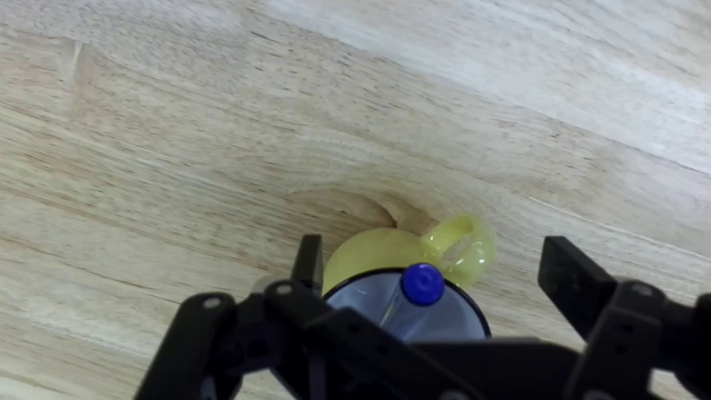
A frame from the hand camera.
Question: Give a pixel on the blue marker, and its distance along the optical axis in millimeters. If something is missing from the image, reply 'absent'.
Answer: (424, 284), 168 mm

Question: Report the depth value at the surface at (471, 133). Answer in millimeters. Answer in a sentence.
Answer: It's roughly 261 mm from the lens.

